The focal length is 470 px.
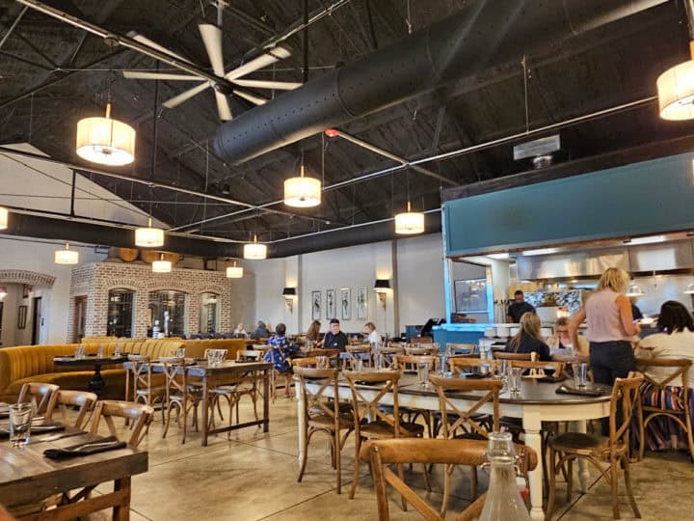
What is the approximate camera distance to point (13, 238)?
13.3 m

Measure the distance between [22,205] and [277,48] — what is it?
1130cm

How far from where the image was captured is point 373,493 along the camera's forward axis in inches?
138

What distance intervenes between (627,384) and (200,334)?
537 inches

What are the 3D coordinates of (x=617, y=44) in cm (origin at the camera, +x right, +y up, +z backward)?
(404, 322, -701)

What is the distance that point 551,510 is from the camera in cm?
289

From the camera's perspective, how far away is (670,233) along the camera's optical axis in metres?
6.60

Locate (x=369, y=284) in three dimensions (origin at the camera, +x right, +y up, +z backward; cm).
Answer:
(70, -73, -1455)

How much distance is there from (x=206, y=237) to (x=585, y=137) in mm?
9641

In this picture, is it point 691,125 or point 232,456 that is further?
point 691,125

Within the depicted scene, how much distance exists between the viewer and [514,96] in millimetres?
8234

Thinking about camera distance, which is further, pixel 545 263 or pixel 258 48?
pixel 545 263

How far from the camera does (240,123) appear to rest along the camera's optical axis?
18.6 ft

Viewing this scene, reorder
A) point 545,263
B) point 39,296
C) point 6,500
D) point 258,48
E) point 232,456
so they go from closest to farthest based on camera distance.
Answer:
point 6,500
point 232,456
point 258,48
point 545,263
point 39,296

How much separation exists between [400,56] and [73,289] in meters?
13.8

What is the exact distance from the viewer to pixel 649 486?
138 inches

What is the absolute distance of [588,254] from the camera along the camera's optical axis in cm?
886

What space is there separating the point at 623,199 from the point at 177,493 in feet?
22.4

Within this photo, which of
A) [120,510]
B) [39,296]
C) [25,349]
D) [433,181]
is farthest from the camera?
[39,296]

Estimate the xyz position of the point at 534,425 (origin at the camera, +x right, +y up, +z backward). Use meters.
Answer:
(1.13, -0.99, -2.82)

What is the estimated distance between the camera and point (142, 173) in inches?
555

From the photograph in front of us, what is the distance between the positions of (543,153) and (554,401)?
6233mm
